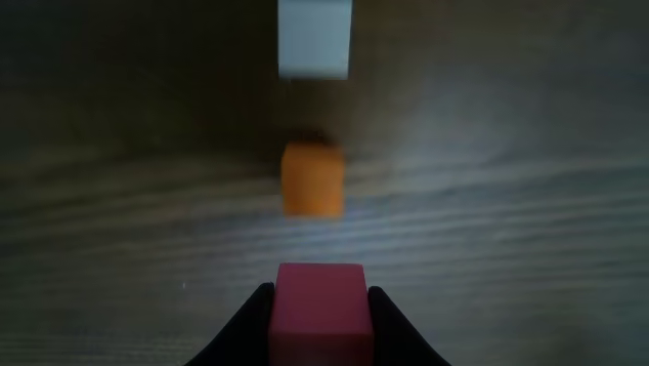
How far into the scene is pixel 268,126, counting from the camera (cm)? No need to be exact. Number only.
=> 15
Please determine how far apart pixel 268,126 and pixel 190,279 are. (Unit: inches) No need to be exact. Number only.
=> 4
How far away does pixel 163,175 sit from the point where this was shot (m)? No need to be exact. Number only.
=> 0.16
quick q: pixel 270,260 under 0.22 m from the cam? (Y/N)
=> Y
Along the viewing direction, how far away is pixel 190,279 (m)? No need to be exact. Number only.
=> 0.18
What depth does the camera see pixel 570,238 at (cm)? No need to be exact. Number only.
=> 18
